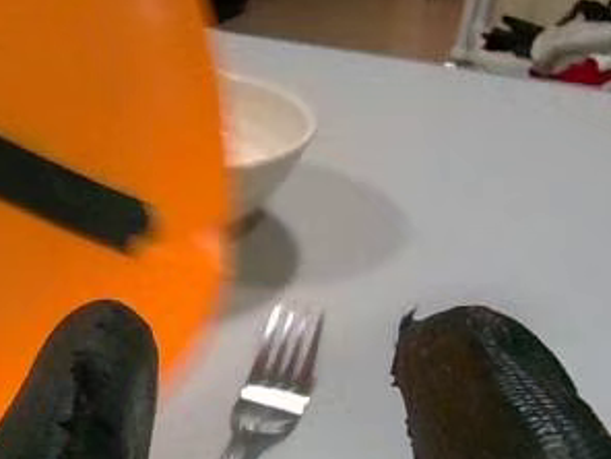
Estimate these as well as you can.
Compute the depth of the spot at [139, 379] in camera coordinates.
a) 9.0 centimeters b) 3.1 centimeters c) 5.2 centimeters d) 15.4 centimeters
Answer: a
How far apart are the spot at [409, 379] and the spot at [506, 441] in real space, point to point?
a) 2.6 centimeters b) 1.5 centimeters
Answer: a
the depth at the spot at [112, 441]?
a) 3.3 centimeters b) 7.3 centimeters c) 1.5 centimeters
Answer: b
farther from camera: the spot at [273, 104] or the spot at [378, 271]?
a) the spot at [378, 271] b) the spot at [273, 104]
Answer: b
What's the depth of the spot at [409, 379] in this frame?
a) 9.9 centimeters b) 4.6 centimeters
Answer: a
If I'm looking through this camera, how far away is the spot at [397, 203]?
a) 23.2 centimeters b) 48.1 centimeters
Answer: b
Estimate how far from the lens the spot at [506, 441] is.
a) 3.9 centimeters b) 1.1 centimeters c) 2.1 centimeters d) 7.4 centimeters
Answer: d
